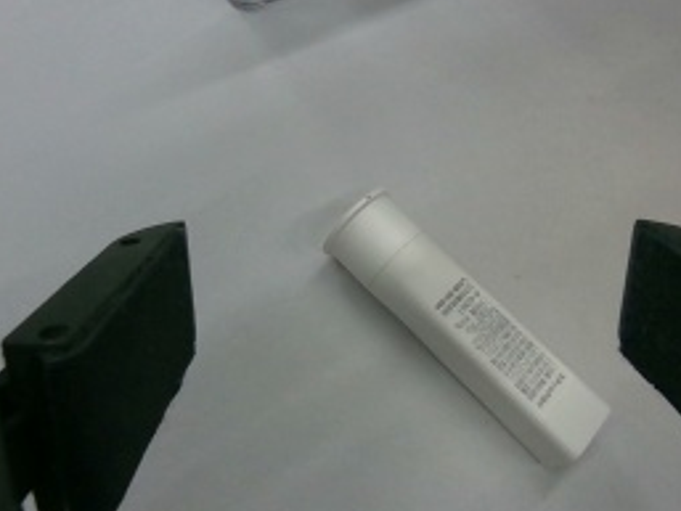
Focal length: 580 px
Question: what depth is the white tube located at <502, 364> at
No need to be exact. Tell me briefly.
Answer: The camera sees the white tube located at <502, 364> at a depth of 15 cm.

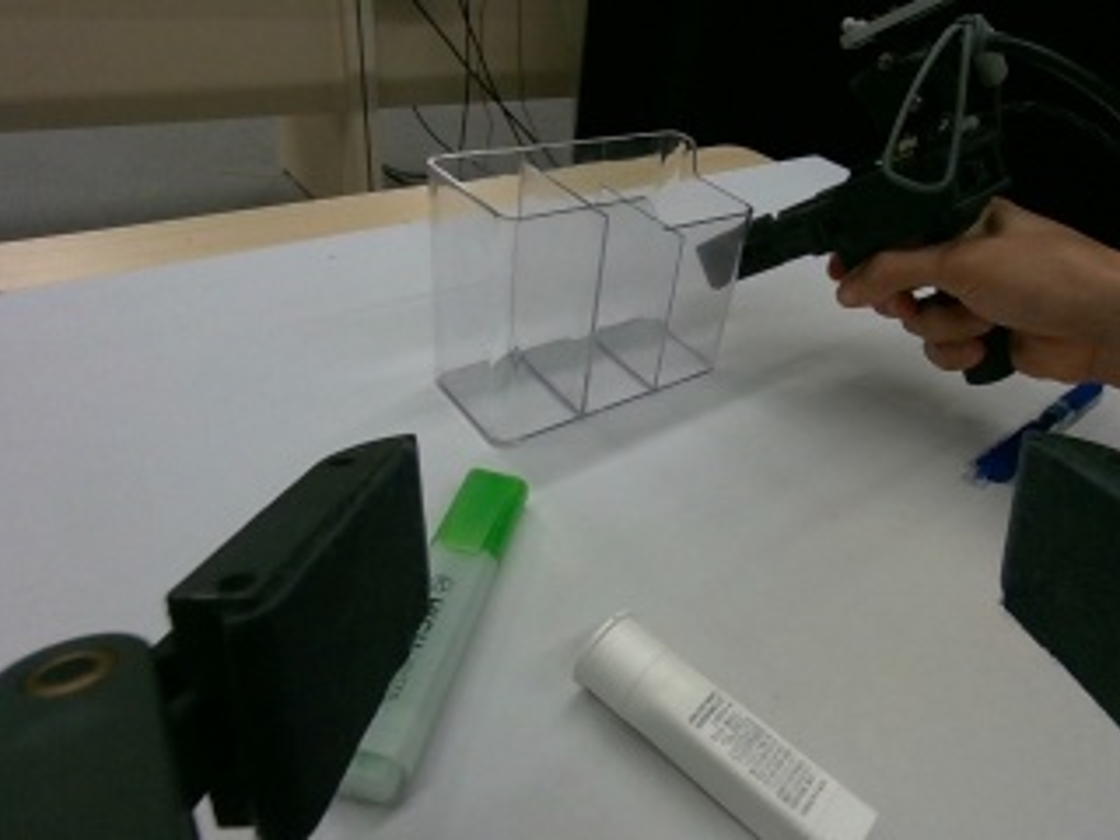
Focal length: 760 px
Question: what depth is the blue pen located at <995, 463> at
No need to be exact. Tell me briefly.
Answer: The camera sees the blue pen located at <995, 463> at a depth of 35 cm.

